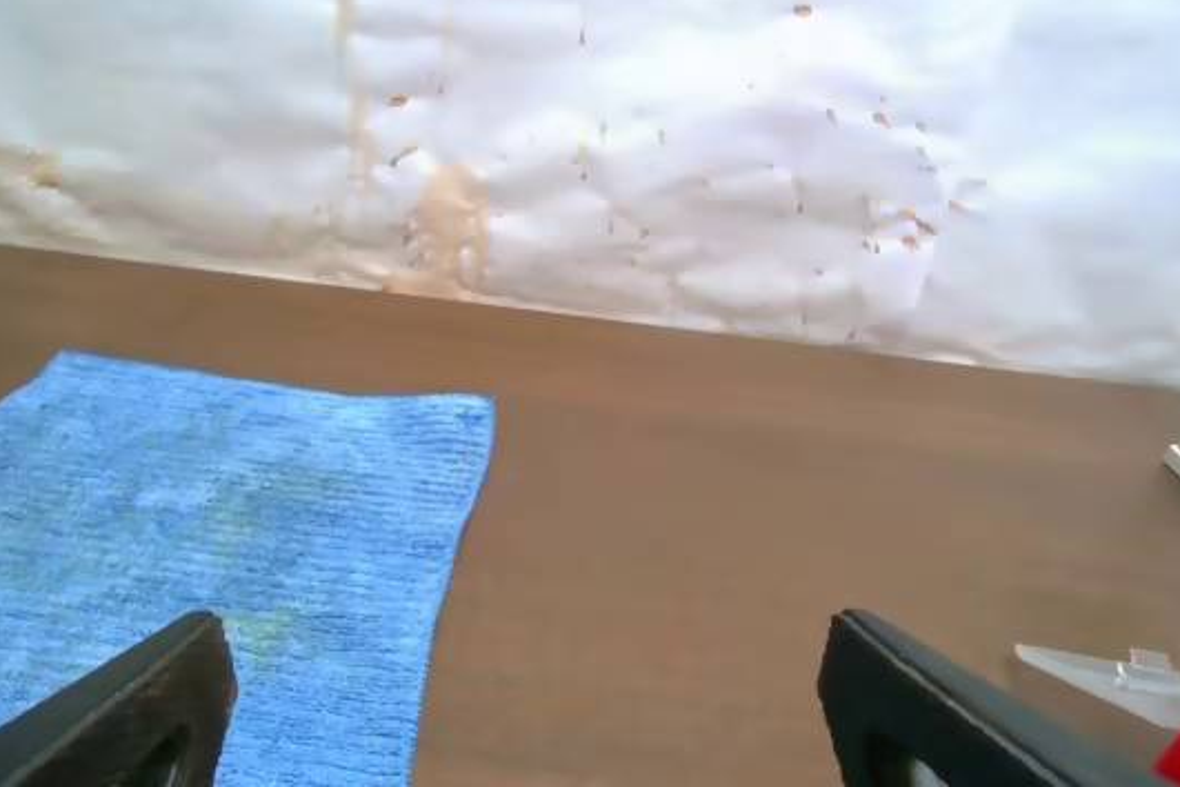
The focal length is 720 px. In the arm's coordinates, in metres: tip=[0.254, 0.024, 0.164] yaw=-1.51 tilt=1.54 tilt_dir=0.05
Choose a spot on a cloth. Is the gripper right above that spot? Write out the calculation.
Cloth: at (152, 494)
Spot straight below the gripper: below the image
Offset right in the image ≈ -0.182 m
Offset up in the image ≈ 0.218 m
Image right, in the arm's axes = (cos(yaw), sin(yaw)) = (cos(-1.51), sin(-1.51)) = (0.061, -0.998)
Image up, in the arm's axes = (-sin(yaw), cos(yaw)) = (0.998, 0.061)
Move = offset right * image right + offset up * image up = -0.182 * (0.061, -0.998) + 0.218 * (0.998, 0.061) = (0.206, 0.195) m
Goal = tip + move = (0.254, 0.024) + (0.206, 0.195) = (0.460, 0.219) m
Distance to move = sqrt(0.206^2 + 0.195^2) = 0.284 m
Lined up (within 0.02 m)? 0.284 >= 0.02, so no
